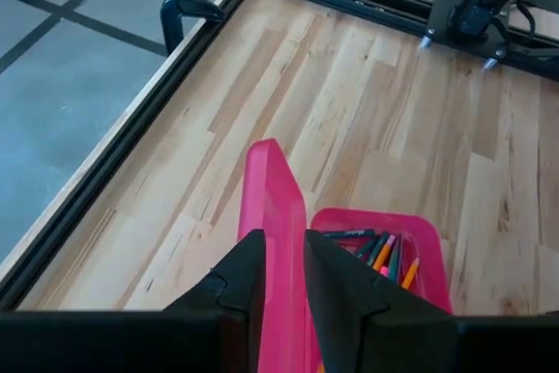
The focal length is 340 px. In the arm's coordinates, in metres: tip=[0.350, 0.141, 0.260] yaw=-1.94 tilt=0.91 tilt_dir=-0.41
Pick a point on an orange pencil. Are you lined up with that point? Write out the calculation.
Orange pencil: pixel (411, 274)
Spot straight below the gripper: (257, 349)
Gap right in the picture ≈ 0.170 m
Gap up in the picture ≈ 0.074 m
Picture right, in the arm's axes = (cos(yaw), sin(yaw)) = (cos(-1.94), sin(-1.94)) = (-0.361, -0.933)
Picture up, in the arm's axes = (-sin(yaw), cos(yaw)) = (0.933, -0.361)
Move = gap right · picture right + gap up · picture up = 0.170 · (-0.361, -0.933) + 0.074 · (0.933, -0.361) = (0.008, -0.185) m
New position = tip + move = (0.350, 0.141) + (0.008, -0.185) = (0.358, -0.044) m
Distance to move = √(0.008² + (-0.185)²) = 0.185 m
Lined up (within 0.02 m)? 0.185 ≥ 0.02, so no
